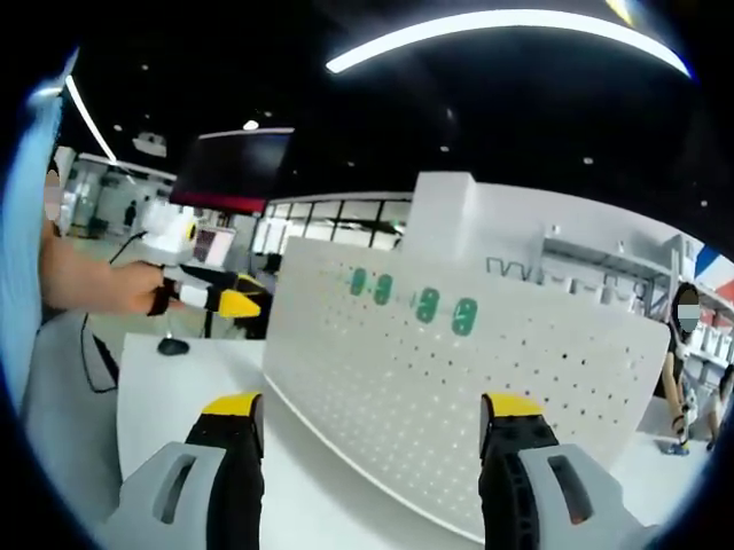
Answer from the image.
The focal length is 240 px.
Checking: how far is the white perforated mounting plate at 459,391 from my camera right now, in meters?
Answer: approximately 0.258 meters
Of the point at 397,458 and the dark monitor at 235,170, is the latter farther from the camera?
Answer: yes
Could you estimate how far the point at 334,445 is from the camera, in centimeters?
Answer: approximately 37.6 centimeters
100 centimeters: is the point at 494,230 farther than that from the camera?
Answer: yes
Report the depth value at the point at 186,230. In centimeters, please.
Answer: approximately 22.6 centimeters
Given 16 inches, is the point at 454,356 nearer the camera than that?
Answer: yes
